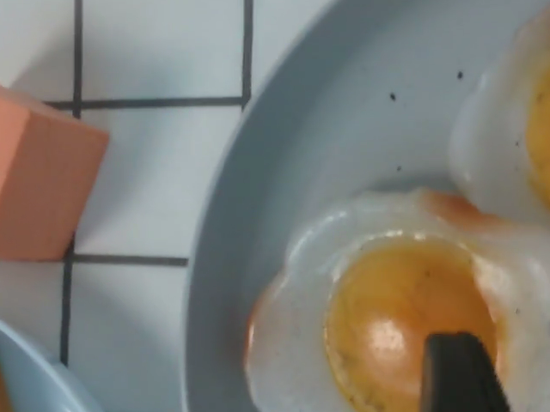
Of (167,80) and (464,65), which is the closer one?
(464,65)

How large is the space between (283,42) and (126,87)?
1.81 inches

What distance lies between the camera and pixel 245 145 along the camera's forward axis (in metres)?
0.176

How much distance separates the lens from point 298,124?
0.178 metres

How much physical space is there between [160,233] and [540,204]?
9.2 cm

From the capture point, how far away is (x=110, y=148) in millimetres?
205

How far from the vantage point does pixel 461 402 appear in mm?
93

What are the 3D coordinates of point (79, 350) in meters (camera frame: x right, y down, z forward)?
(-0.050, 0.037, 0.201)

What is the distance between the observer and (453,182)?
0.165 metres

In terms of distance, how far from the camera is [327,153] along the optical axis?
176 mm

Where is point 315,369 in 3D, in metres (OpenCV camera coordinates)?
(0.009, 0.035, 0.167)

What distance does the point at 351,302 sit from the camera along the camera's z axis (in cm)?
16.4

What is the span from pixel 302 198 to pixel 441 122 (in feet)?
0.116

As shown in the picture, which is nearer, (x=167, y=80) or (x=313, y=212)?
(x=313, y=212)

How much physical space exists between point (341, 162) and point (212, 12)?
0.052m

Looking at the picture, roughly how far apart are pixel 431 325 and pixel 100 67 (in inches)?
4.33

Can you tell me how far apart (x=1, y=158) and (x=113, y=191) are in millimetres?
43

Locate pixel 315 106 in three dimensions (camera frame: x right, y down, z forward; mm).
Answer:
(9, -23, 177)

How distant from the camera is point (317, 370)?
6.59 inches

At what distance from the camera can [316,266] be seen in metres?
0.167

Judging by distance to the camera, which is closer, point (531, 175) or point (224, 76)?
point (531, 175)
